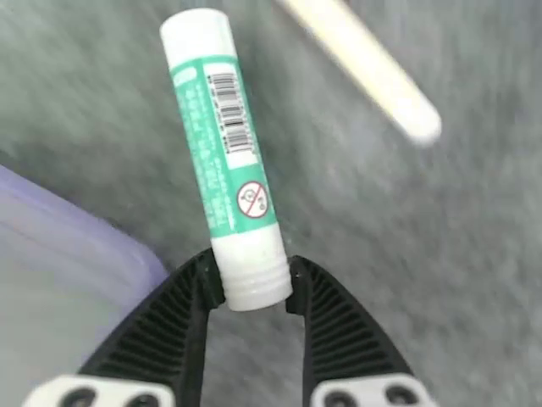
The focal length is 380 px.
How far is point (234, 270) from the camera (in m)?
0.112
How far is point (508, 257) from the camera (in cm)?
13.7
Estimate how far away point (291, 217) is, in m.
0.132
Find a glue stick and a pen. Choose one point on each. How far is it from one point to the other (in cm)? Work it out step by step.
Glue stick: pixel (222, 143), depth ~ 10.8 cm
Pen: pixel (364, 70), depth ~ 12.3 cm
Difference in the image plane ~ 5.0 cm
Depth difference = 12.3 - 10.8 = 1.5 cm
Distance = sqrt(difference in the image plane**2 + depth difference**2) = sqrt(5.0**2 + 1.5**2) = 5.2 cm
